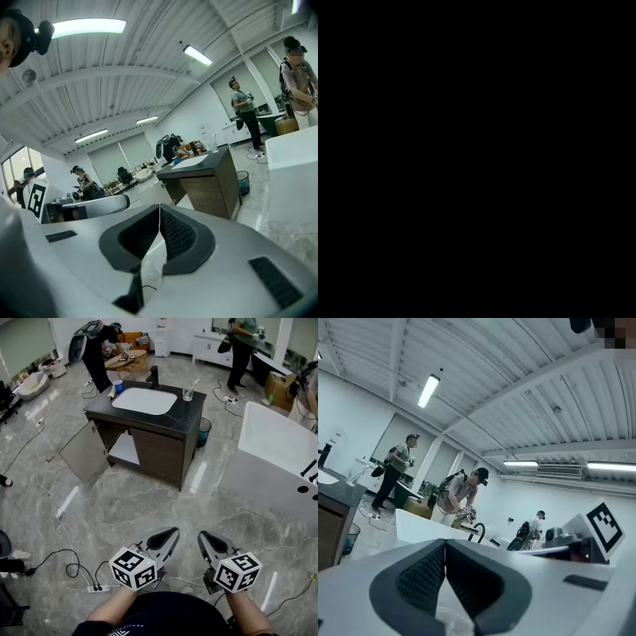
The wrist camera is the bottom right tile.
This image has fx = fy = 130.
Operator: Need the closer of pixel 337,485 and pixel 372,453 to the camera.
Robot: pixel 337,485
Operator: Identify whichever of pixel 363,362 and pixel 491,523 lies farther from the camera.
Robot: pixel 491,523
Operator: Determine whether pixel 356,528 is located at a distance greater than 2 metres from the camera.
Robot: no
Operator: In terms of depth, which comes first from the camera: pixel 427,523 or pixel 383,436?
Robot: pixel 427,523
